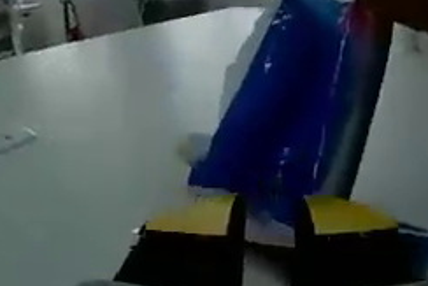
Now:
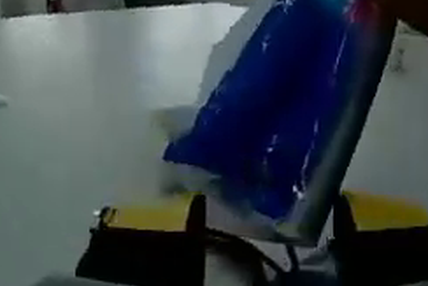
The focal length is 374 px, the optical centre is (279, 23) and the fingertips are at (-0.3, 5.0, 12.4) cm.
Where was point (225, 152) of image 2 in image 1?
[240, 170]
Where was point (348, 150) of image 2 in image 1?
[356, 153]
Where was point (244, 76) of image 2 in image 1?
[250, 98]
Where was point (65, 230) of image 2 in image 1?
[103, 250]
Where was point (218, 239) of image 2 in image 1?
[250, 243]
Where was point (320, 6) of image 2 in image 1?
[315, 19]
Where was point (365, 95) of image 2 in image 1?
[368, 100]
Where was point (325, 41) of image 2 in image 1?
[323, 53]
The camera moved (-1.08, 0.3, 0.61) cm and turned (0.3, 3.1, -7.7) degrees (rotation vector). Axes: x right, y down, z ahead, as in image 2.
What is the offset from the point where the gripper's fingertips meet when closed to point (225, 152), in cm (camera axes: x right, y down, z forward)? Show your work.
Match in image 1: (240, 170)
Lens distortion: noticeable, but triangulation still works here
Corrected for the turn = (240, 170) rotated by (-0.3, -3.1, 7.7) degrees = (200, 166)
Disparity in x = 200 - 225 = -25 px
Pixels from centre = 200 - 279 = -79 px
Depth = (focal length × move right - pixels from centre × move ahead) / disparity = (374 × (-1.08) - (-79) × 0.61) / (-25) = (-403.92 - (-48.19)) / (-25) = -355.73 / (-25) = 14.2 cm
Right of the camera ≈ -2.2 cm
Down from the camera ≈ 5.2 cm
From the fingertips = (right, down, depth) - fingertips = (-2.2, 5.2, 14.2) - (-0.3, 5.0, 12.4) = (-1.9, 0.2, 1.8) cm
Between the fingers? no
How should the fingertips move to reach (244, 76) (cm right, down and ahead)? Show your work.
Match in image 1: (250, 98)
Lens distortion: small
Corrected for the turn = (250, 98) rotated by (-0.3, -3.1, 7.7) degrees = (220, 95)
Disparity in x = 220 - 244 = -24 px
Pixels from centre = 220 - 279 = -59 px
Depth = (focal length × move right - pixels from centre × move ahead) / disparity = (374 × (-1.08) - (-59) × 0.61) / (-24) = (-403.92 - (-35.99)) / (-24) = -367.93 / (-24) = 15.3 cm
Right of the camera = (x - centre x) × depth / focal length = (244 - 279) × 15.3 / 374 = -1.4 cm
Down from the camera = (y - centre y) × depth / focal length = (76 - 23) × 15.3 / 374 = 2.2 cm
From the fingertips = (right, down, depth) - fingertips = (-1.4, 2.2, 15.3) - (-0.3, 5.0, 12.4) = (-1.1, -2.8, 2.9) cm
Between the fingers? no
